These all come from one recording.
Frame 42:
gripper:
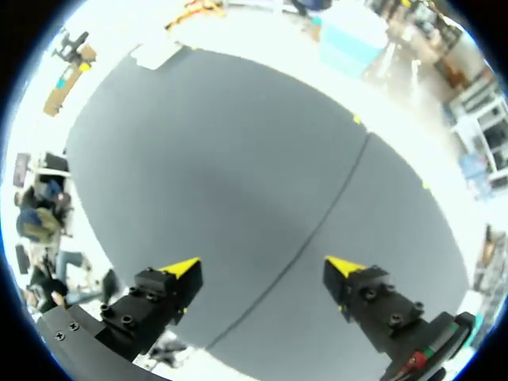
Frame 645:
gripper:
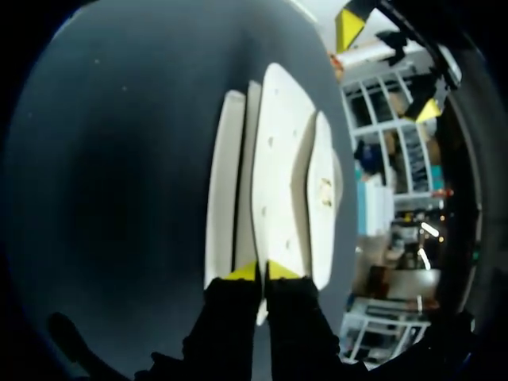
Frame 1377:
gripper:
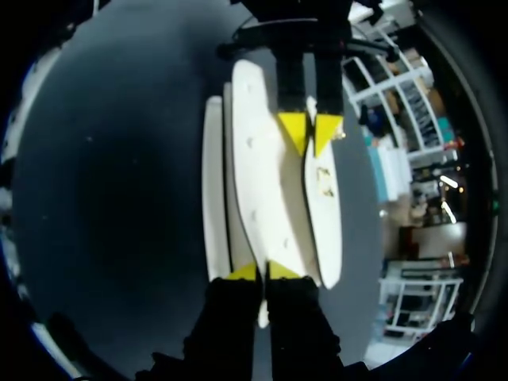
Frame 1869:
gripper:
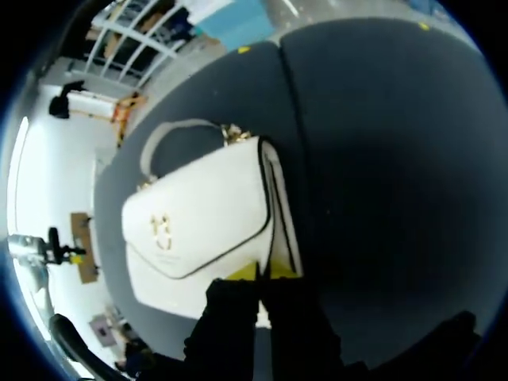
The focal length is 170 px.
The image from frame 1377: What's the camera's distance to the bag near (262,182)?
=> 11 centimetres
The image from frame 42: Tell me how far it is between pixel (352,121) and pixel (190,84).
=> 43 centimetres
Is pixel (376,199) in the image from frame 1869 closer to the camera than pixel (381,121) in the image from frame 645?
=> yes
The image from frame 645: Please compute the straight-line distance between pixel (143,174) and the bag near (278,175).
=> 10 centimetres
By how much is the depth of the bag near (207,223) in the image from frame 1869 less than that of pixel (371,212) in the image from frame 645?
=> 125 centimetres
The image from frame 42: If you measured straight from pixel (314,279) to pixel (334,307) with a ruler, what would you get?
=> 9 centimetres
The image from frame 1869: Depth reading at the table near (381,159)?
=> 10 centimetres
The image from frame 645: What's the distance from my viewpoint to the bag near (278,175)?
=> 12 centimetres
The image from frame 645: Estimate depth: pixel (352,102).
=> 293 centimetres
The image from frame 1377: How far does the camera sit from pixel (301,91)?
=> 11 centimetres
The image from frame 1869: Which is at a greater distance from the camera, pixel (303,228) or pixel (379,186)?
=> pixel (303,228)
